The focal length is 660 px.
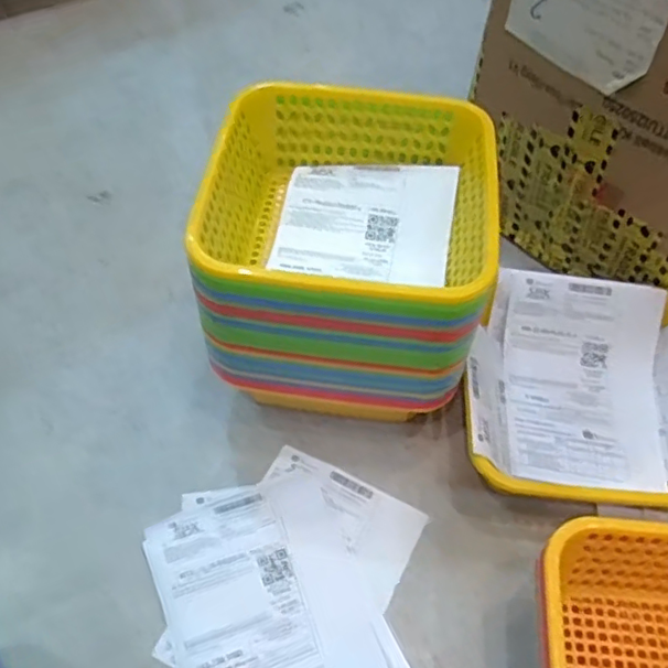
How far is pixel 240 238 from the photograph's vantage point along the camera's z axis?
556 millimetres

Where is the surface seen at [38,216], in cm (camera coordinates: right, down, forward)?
(-36.1, -14.3, 80.1)

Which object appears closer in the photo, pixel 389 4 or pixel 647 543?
pixel 647 543

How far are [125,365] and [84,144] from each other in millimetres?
369

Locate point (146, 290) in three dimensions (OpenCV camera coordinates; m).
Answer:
(-0.206, -0.048, 0.722)

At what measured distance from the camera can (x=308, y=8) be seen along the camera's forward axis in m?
1.098

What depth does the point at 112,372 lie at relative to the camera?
672mm

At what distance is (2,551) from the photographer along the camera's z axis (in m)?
0.561

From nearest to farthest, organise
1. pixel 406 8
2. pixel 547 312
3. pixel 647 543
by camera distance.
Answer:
1. pixel 647 543
2. pixel 547 312
3. pixel 406 8

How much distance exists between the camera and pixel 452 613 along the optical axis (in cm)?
53.6

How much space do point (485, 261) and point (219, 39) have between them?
76.8cm

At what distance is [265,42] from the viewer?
1041 mm

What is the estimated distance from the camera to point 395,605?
540mm

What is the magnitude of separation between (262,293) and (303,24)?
0.749 meters

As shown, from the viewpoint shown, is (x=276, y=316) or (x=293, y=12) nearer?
(x=276, y=316)

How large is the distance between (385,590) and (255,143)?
1.315 ft

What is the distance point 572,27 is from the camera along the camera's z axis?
22.17 inches

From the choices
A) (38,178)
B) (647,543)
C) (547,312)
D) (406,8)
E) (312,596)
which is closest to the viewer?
(647,543)

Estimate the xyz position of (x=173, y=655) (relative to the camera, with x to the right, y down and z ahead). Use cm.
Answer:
(-12.6, 25.2, 51.6)

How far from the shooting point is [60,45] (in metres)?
1.019

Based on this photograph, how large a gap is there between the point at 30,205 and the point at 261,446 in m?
0.446

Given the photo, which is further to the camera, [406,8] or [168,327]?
[406,8]

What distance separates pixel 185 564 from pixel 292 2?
0.946 metres
